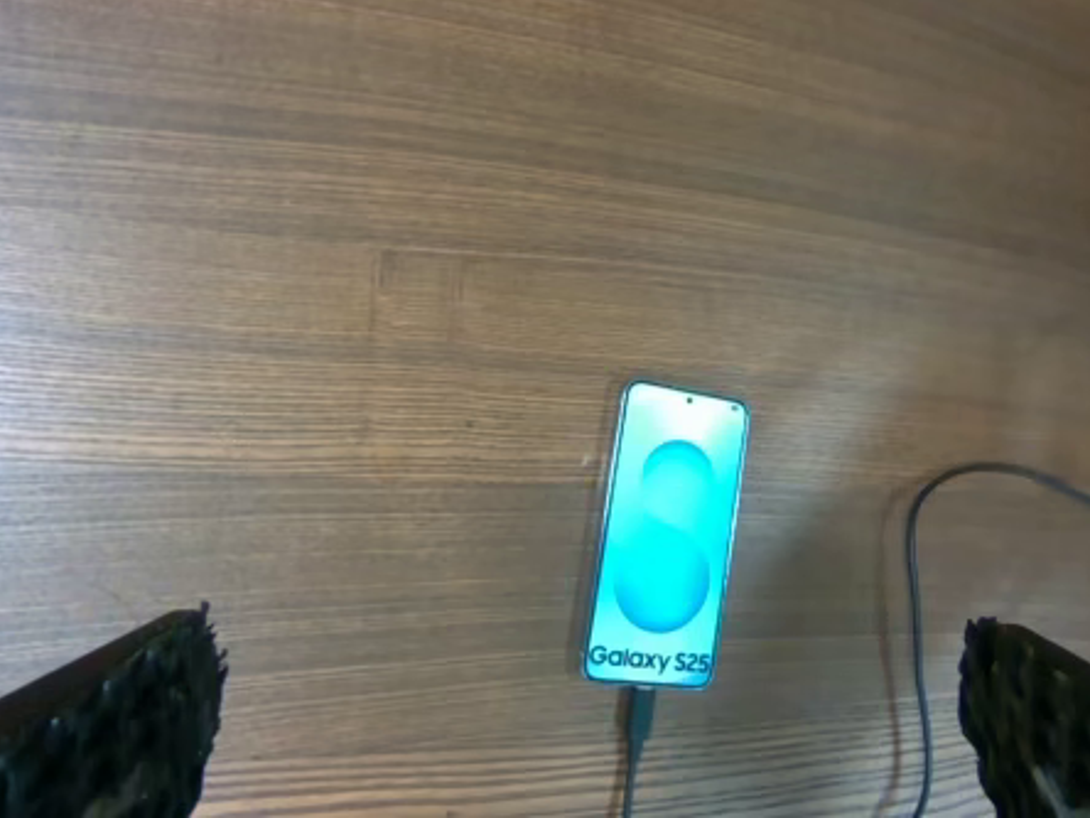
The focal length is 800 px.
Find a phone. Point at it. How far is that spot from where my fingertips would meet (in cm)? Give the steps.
Where the fingertips would meet: pixel (597, 659), depth: about 9.5 cm
Phone: pixel (666, 539), depth: about 39.5 cm
Ahead = object depth - fingertip depth = 39.5 - 9.5 = 30.0 cm
Right of the fingertips: about 3.1 cm
Down from the fingertips: about 4.6 cm
Distance = sqrt(ahead^2 + right^2 + down^2) = sqrt(30.0^2 + 3.1^2 + 4.6^2) = 30.5 cm
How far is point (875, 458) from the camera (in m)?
0.45
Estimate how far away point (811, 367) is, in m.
0.44
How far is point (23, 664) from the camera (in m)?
0.30
